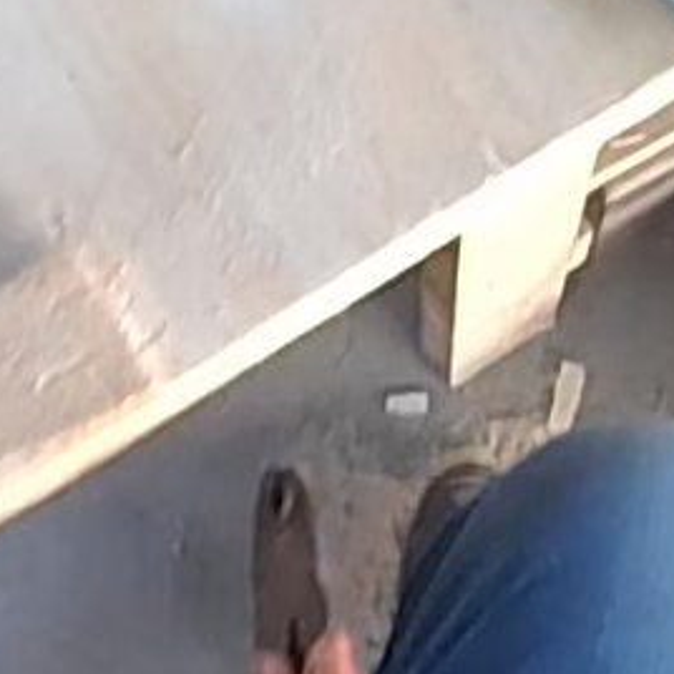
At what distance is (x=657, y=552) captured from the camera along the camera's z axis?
58.1 centimetres

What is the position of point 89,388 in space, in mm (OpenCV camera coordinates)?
(-78, 16, 505)

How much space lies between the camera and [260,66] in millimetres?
544

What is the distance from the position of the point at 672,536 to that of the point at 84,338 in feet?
0.768

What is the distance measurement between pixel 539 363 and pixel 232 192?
63.2 cm

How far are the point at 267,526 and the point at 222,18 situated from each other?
0.181 metres

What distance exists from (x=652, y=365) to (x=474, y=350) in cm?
14.2

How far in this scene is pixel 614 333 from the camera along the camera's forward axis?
1.136 m

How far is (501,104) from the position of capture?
0.536 m

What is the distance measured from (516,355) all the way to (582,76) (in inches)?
24.08

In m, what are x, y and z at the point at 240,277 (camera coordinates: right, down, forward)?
(-0.032, -0.020, 0.526)

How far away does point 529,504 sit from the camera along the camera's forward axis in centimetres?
61.6

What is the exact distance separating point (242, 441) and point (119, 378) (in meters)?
0.621

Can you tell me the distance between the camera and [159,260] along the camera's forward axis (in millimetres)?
528

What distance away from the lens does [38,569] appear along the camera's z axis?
111.7cm

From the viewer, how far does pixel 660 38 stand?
536 mm

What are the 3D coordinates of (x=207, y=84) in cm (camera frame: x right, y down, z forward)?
(-4.5, -8.8, 54.4)

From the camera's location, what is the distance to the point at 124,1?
55.6 centimetres
